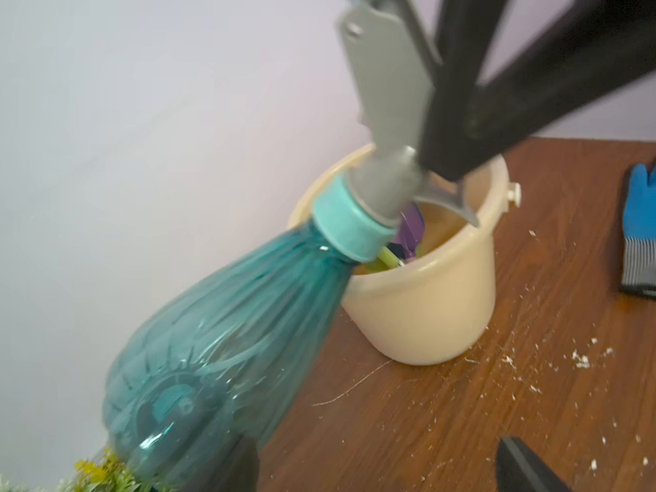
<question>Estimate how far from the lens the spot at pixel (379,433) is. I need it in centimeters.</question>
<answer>34.4 centimeters.</answer>
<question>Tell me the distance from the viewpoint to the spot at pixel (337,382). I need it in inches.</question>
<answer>15.9 inches.</answer>
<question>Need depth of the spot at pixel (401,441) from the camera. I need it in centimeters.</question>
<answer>32.9 centimeters.</answer>
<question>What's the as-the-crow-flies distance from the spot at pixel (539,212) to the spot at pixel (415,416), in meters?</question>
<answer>0.324 meters.</answer>
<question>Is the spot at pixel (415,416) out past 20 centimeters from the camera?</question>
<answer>Yes.</answer>
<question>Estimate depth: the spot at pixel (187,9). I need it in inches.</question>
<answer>18.2 inches.</answer>
